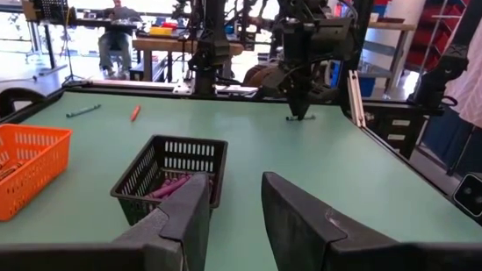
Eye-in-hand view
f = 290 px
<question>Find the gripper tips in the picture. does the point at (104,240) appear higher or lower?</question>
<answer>lower</answer>
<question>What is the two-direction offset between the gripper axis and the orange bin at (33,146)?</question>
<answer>278 mm left, 105 mm down</answer>
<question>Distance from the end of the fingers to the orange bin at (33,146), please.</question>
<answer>424 mm</answer>
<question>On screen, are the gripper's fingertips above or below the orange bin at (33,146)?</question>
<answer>below</answer>
